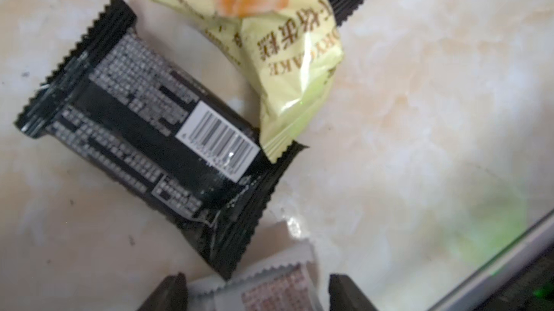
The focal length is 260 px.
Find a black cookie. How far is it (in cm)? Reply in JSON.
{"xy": [153, 138], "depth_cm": 8.9}
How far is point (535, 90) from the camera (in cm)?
13.8
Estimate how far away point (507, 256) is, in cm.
12.2
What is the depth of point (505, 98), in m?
0.13
